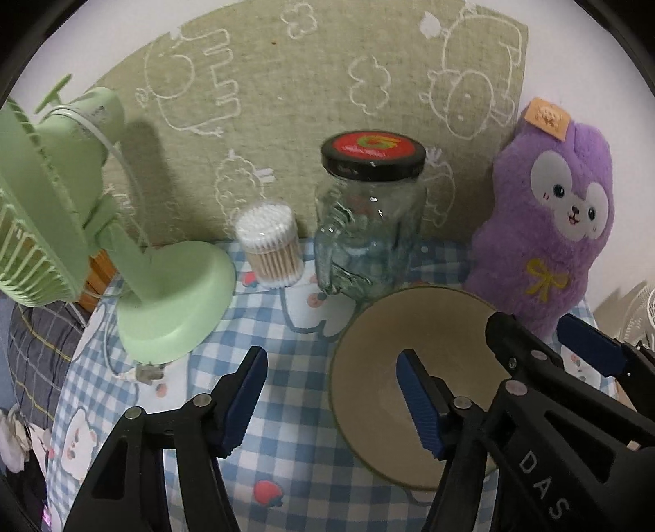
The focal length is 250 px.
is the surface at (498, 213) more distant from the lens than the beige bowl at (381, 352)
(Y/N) Y.
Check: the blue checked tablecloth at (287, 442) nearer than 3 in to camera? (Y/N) N.
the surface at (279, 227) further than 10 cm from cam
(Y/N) Y.
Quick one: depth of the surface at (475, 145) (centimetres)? ~18.2 cm.
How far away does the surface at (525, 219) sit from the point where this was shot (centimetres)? ~15.1 cm.
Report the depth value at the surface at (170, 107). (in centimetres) ~16.9 cm.
